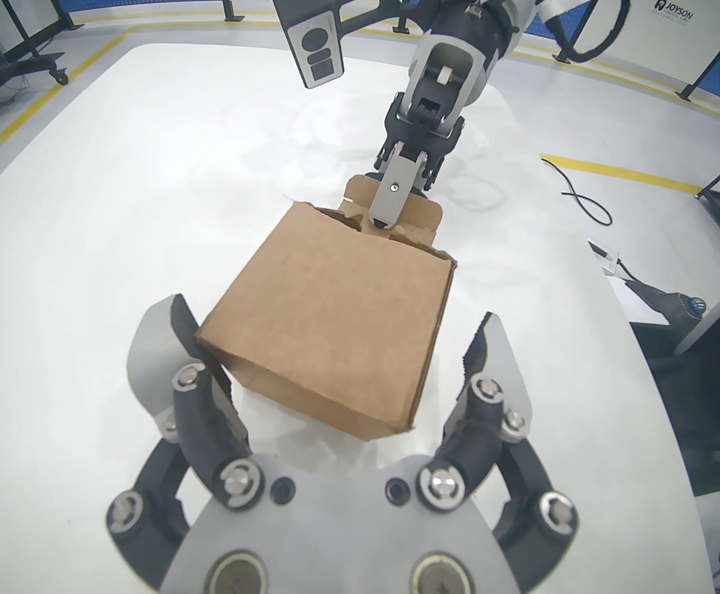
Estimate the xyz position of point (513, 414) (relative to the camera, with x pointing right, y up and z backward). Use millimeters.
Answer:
(52, -35, -81)

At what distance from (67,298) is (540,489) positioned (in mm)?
271

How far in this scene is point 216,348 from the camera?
0.09 m

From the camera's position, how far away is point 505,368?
93 millimetres

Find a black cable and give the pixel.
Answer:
[583,200]

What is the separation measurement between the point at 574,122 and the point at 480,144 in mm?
2075

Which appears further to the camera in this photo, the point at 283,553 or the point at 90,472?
the point at 90,472

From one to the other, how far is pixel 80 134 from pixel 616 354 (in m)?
0.54

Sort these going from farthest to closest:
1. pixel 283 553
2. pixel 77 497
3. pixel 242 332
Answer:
1. pixel 77 497
2. pixel 242 332
3. pixel 283 553

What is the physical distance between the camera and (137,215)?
216mm

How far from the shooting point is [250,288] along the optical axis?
10.3 cm

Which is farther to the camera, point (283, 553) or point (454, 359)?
point (454, 359)

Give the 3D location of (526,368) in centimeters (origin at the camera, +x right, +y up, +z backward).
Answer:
(12.7, -4.6, -18.4)

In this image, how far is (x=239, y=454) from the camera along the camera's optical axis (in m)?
0.07

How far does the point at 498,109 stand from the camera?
37.9cm

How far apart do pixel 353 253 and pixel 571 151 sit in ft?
6.59

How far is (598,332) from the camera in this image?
8.05 inches

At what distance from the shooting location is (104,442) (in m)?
0.14
